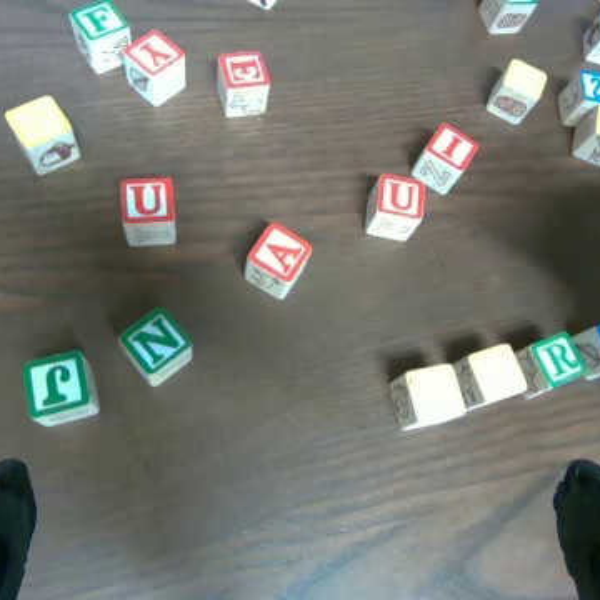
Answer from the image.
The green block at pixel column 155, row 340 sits 0.289 m from the camera.
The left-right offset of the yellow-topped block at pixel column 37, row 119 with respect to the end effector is 0.152 m to the left.
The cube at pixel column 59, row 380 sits 0.212 m from the gripper's fingertips.
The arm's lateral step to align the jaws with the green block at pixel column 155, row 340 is 0.071 m to the left.
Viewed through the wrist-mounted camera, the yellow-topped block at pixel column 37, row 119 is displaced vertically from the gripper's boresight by 0.028 m up.
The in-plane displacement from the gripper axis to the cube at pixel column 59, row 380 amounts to 0.116 m to the left and 0.084 m down.
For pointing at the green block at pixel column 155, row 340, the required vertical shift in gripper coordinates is down.
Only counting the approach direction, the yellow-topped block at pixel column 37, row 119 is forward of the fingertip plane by 0.268 m.
